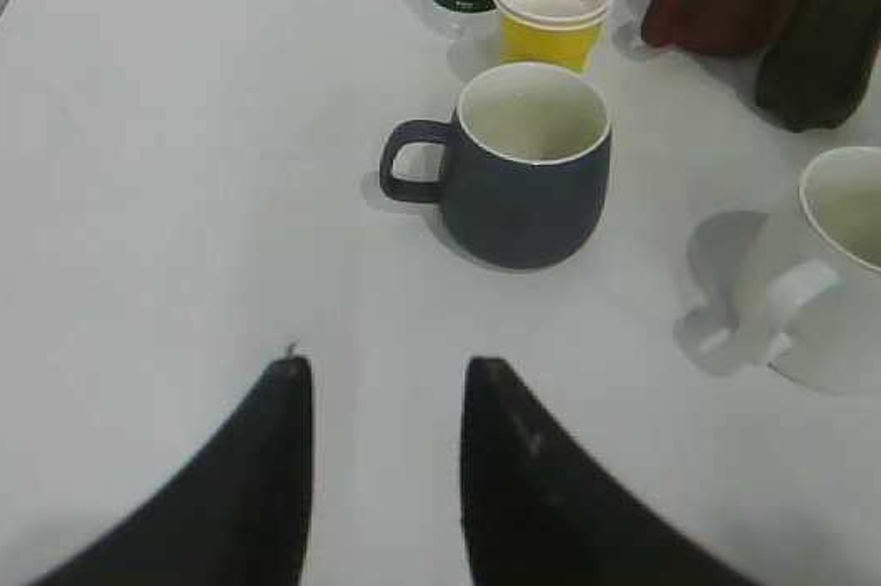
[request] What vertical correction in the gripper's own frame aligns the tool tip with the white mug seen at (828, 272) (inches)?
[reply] Shift 3 inches down.
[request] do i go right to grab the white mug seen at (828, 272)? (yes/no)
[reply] Yes.
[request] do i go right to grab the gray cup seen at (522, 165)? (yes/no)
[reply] Yes.
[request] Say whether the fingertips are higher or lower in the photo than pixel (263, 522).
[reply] In the photo, the fingertips appear higher than pixel (263, 522).
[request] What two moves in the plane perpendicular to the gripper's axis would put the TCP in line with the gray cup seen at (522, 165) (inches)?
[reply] You'd move 3 inches right and 2 inches down.
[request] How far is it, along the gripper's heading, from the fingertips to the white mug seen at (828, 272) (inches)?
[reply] Approximately 8 inches.
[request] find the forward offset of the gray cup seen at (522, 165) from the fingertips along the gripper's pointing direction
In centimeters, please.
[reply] It's 27 centimeters.
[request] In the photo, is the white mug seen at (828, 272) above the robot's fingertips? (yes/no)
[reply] Yes.
